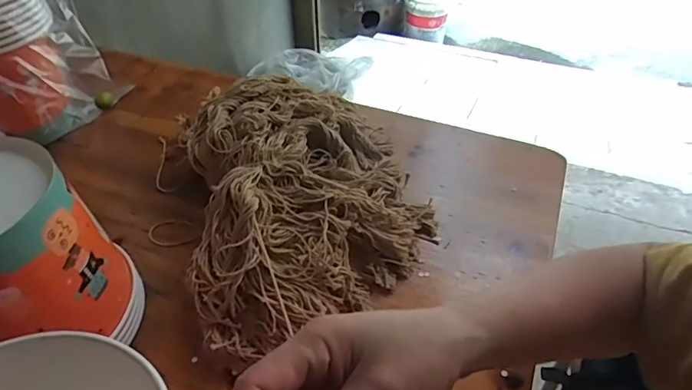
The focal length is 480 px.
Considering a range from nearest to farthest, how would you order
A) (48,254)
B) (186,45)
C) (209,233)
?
(48,254)
(209,233)
(186,45)

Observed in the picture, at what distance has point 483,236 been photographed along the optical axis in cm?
51.1

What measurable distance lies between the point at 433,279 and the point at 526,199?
167mm

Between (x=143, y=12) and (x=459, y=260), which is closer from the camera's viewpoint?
(x=459, y=260)

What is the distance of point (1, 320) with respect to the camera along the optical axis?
0.316 meters

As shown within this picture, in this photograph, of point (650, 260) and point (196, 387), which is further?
point (196, 387)

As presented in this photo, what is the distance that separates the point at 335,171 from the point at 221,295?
0.194 metres

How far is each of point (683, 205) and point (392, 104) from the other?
5.229 feet

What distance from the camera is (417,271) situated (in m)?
0.470

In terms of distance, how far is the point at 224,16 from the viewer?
1244 millimetres

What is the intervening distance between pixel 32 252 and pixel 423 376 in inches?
10.42

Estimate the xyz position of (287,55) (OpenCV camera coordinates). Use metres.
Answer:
(-0.162, -0.385, 1.331)

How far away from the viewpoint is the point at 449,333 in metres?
0.241

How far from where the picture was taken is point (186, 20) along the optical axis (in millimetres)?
1142

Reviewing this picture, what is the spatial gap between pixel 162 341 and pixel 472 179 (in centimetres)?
37.3

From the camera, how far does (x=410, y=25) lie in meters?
2.808

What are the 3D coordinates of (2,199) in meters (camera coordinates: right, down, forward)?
(-0.234, 0.003, 0.327)

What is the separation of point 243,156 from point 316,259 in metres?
0.139

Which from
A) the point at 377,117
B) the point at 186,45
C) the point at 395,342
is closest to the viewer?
the point at 395,342

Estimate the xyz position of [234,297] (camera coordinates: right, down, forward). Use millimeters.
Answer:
(-94, 86, 403)

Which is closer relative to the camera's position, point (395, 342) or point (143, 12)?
point (395, 342)

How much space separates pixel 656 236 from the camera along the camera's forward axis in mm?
1459

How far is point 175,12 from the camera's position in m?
1.108
